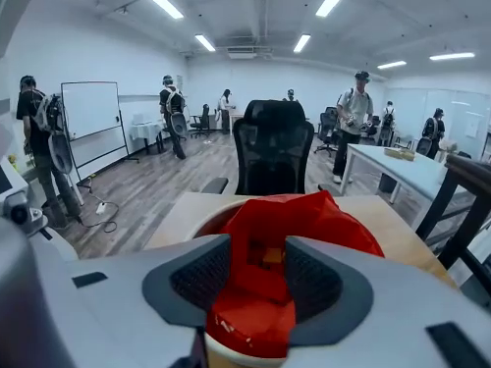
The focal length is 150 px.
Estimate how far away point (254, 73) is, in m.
4.74
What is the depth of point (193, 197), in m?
0.51
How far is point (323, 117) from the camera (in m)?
3.16
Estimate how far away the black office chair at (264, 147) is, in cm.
94.9
